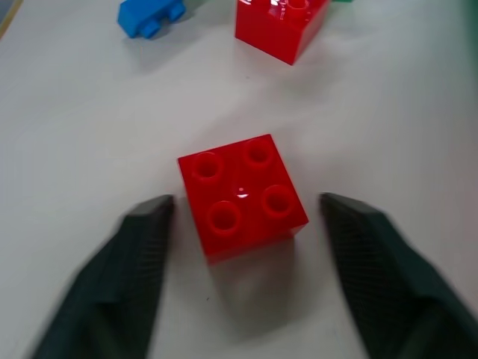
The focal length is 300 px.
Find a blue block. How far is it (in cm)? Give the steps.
Position in the image: (140, 16)
Edge pixels: (118, 19), (178, 19)
Size in pixels = 178 − 118 = 60 px
Actual size ≈ 2.7 cm
Distance = focal length × actual size / size in pixels = 300 × 2.7 / 60 = 13.5 cm
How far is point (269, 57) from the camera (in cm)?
13.7
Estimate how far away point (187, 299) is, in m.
0.093
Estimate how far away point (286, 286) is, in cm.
9.6
